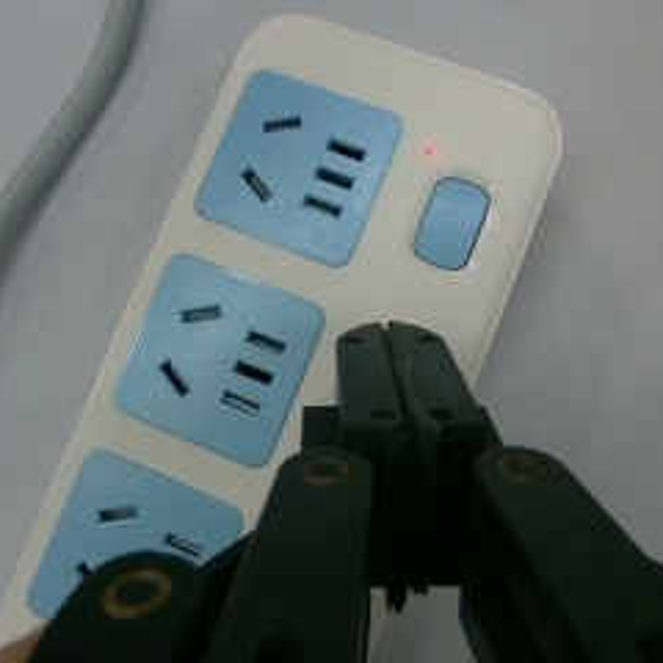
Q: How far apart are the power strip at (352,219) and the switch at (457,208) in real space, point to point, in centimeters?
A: Estimated: 2.2 centimeters.
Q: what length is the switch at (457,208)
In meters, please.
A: 0.018 meters end to end.
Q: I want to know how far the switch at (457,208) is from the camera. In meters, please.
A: I'd estimate 0.125 meters.
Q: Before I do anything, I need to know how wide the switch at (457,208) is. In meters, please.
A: Close to 0.011 meters.
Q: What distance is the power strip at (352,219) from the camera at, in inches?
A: 5.0 inches.
